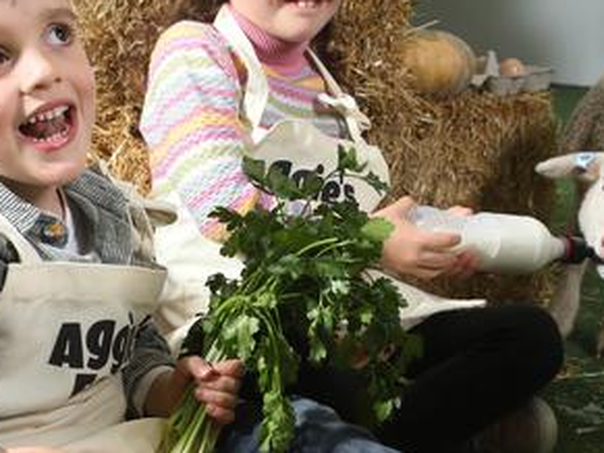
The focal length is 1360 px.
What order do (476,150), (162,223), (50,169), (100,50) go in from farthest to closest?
(476,150) → (100,50) → (162,223) → (50,169)

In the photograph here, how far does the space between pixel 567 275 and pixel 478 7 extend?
12.7 ft

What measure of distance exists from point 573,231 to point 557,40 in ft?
11.7

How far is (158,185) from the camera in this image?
2.44 meters

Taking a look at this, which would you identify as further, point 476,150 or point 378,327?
point 476,150

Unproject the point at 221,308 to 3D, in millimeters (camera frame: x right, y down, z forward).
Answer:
(-110, 112, 1873)

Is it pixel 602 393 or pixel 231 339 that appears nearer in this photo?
pixel 231 339

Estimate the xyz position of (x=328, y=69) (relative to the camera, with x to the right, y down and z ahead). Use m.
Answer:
(0.06, -0.35, 2.99)

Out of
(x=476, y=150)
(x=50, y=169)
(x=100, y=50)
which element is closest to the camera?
(x=50, y=169)

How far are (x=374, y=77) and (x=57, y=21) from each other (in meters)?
1.68

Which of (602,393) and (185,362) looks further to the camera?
(602,393)

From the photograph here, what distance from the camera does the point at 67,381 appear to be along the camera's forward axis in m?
1.83

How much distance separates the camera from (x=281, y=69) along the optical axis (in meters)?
2.63

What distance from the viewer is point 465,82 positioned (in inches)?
153

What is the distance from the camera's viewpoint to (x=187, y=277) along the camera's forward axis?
2.40m

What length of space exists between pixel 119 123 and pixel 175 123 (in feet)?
2.48

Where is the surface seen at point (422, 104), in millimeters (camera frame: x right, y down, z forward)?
(320, -323, 3605)

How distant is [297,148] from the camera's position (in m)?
2.53

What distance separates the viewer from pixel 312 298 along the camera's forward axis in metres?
1.87

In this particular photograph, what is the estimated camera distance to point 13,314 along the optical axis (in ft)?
5.77

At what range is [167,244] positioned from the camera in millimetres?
2426

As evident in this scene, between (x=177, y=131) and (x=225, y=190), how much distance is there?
0.16m

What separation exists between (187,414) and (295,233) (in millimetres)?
297
